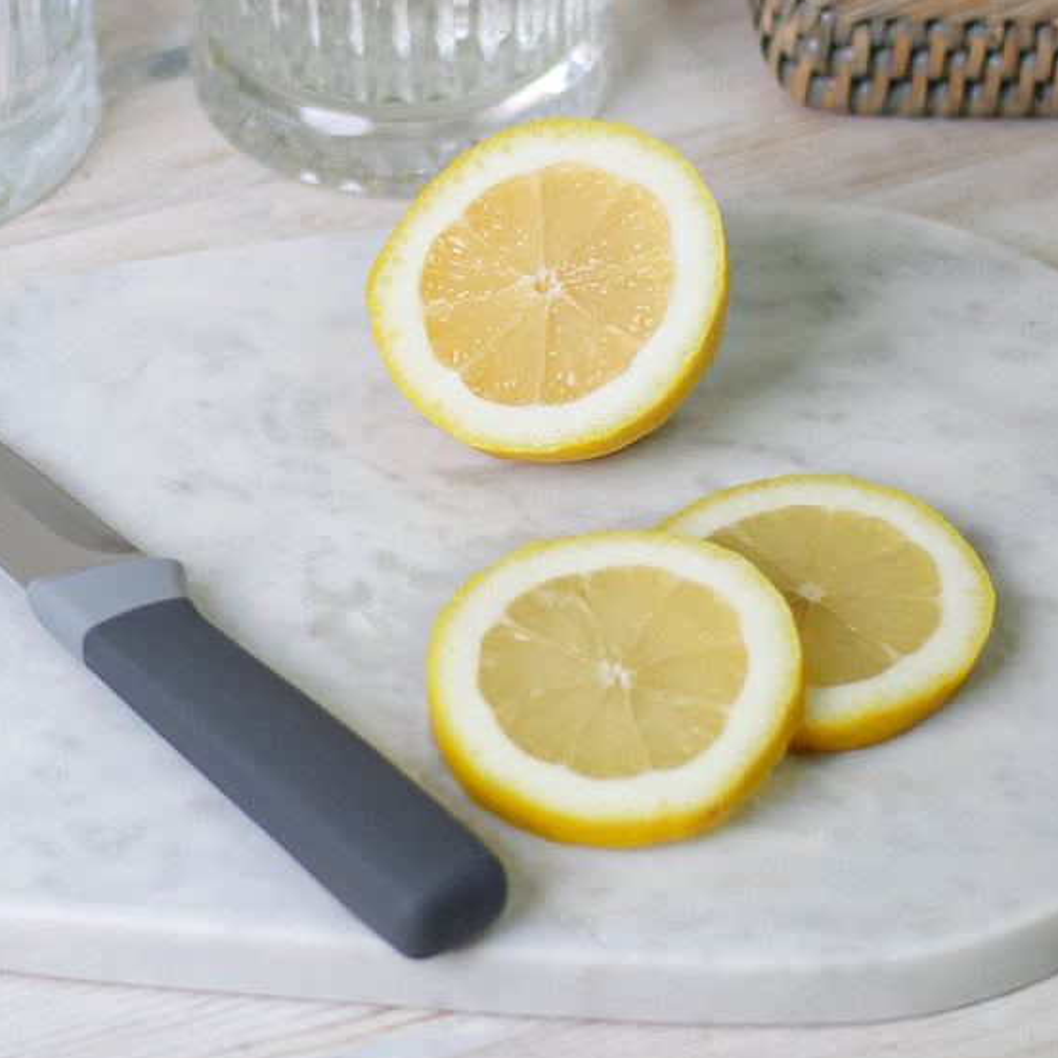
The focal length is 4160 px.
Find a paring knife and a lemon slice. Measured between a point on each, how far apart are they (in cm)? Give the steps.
Paring knife: pixel (188, 670), depth: about 71.6 cm
Lemon slice: pixel (613, 687), depth: about 71.0 cm
Gap across the image: about 7.3 cm
Depth gap = 71.6 - 71.0 = 0.6 cm
Straight-line distance = sqrt(gap across the image^2 + depth gap^2) = sqrt(7.3^2 + 0.6^2) = 7.3 cm
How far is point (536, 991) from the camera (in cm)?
69.4
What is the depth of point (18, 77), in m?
0.84
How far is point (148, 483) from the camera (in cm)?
77.2
